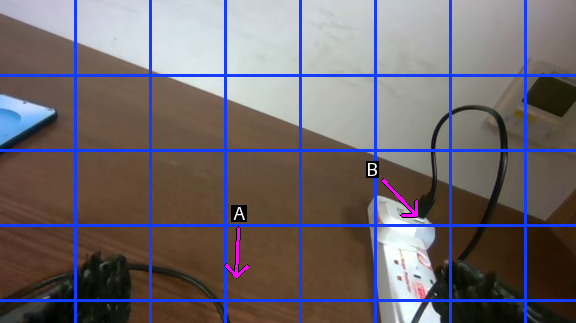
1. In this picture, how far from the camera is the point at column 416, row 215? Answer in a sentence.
The depth at the point at column 416, row 215 is 15.0 in.
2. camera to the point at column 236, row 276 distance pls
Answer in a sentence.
The distance between the lens and the point at column 236, row 276 is 11.8 in.
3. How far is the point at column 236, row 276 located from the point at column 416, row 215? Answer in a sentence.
The estimated distance from the point at column 416, row 215 to the point at column 236, row 276 is 8.5 in.
